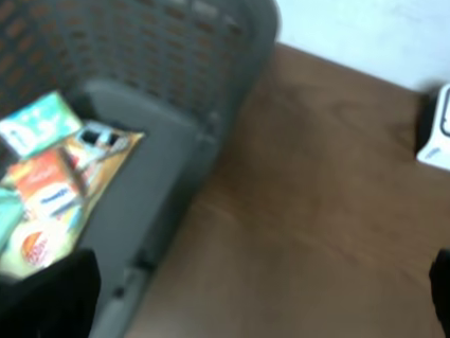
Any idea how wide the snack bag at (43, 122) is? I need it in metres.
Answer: Best guess: 0.05m.
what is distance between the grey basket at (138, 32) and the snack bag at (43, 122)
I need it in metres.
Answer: Just about 0.15m.
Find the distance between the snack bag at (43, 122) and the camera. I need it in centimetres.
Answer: About 41cm from the camera.
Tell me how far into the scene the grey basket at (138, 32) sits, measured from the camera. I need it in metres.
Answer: Its depth is about 0.41m.
